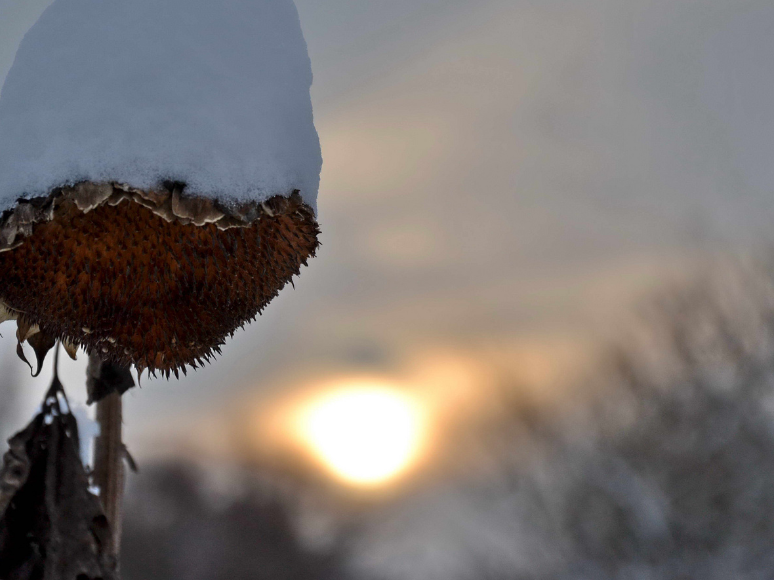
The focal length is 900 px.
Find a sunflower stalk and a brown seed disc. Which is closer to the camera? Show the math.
Sunflower stalk: pixel (107, 453), depth ≈ 48.0 cm
Brown seed disc: pixel (152, 280), depth ≈ 39.7 cm
Comparison: 39.7 < 48.0
Closer: brown seed disc
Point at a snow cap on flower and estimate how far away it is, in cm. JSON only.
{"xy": [161, 79], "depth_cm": 35.3}
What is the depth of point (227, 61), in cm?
36.7
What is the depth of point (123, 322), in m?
0.415
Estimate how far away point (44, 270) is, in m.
0.394
